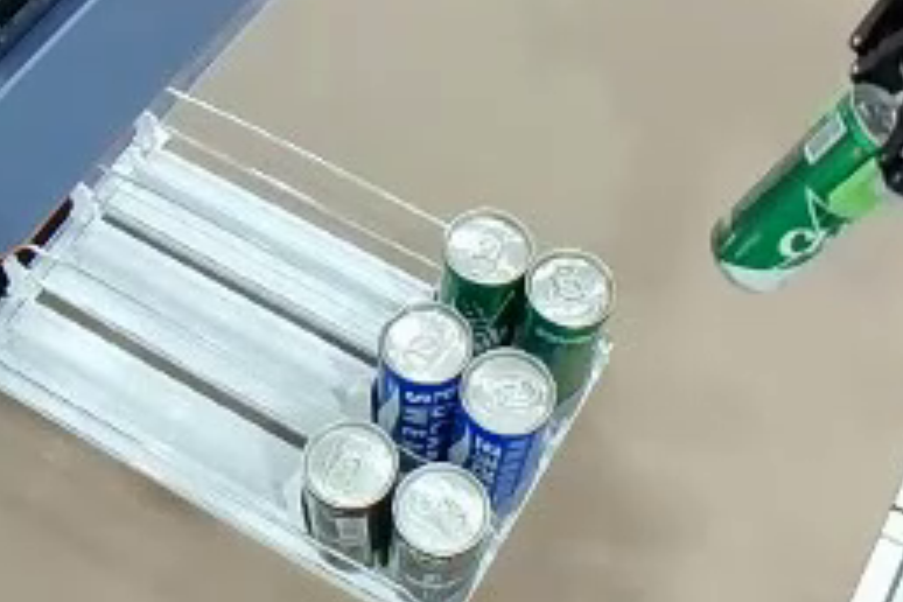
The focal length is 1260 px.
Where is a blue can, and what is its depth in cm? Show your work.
Pixel: (505, 390)
Edges: (462, 416), (542, 442)
Apparent size = √((542 − 462)² + (442 − 416)²) = 84 px
Real size ≈ 4.5 cm
Depth = focal length × real size / apparent size = 1260 × 4.5 / 84 = 67.5 cm
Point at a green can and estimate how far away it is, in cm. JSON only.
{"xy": [568, 285], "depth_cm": 70.2}
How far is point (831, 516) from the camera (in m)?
0.815
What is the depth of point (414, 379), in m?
0.671
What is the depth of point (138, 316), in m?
0.827
